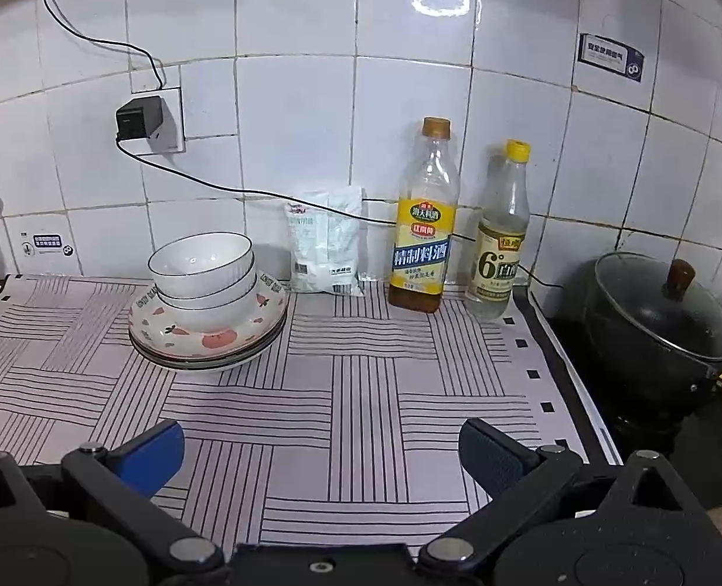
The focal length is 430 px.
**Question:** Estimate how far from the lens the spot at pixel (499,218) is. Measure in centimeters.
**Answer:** I'd say 54.4 cm.

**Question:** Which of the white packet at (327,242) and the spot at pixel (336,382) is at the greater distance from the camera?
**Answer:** Probably the white packet at (327,242).

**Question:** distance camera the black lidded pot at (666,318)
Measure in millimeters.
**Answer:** Somewhere near 564 mm.

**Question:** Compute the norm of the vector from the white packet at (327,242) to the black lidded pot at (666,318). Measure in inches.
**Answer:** Just about 21.2 in.

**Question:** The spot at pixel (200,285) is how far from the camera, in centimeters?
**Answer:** Somewhere near 42.0 cm.

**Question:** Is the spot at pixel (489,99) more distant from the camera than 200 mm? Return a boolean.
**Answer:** true

